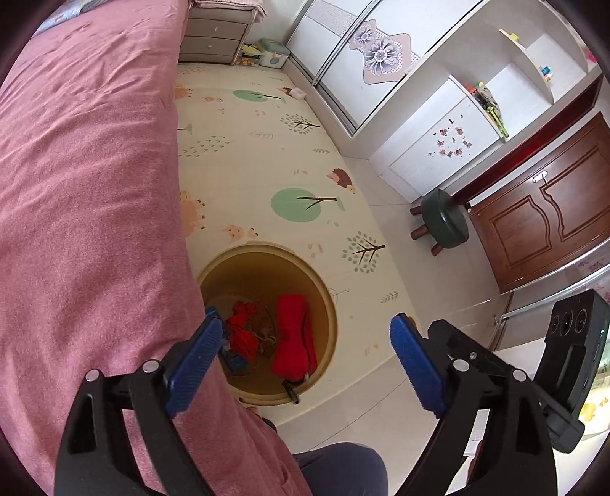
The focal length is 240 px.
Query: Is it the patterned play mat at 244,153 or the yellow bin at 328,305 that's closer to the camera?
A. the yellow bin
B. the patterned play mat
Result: A
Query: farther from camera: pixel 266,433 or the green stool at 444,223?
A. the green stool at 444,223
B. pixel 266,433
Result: A
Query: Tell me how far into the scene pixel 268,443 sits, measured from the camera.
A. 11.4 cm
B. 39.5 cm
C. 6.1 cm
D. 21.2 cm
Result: D
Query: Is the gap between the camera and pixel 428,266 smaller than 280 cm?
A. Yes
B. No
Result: A
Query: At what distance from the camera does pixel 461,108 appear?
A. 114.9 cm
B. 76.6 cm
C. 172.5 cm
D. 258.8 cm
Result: B
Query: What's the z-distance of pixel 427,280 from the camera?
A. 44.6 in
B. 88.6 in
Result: A
